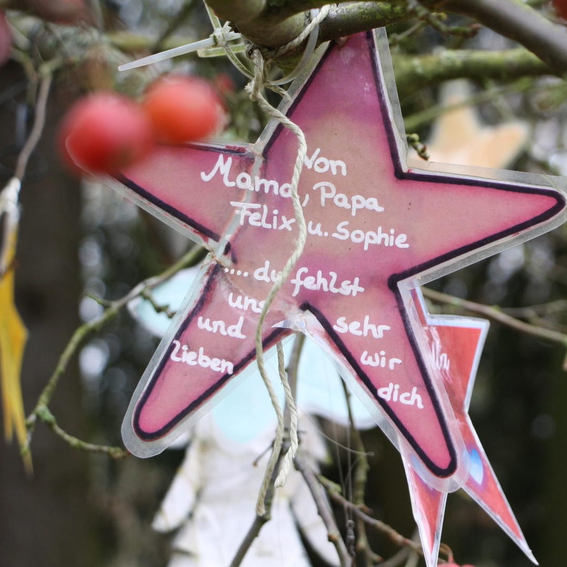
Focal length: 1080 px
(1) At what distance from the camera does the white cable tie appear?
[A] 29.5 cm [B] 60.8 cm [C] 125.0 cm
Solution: A
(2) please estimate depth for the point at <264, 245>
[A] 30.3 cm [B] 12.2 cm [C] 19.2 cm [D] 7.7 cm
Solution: A
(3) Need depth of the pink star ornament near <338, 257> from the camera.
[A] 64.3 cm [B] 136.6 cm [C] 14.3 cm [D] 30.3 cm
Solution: D
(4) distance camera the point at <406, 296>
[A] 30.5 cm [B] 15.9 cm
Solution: A
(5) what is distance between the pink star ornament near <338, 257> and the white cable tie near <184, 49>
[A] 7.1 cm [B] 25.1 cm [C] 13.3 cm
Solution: A
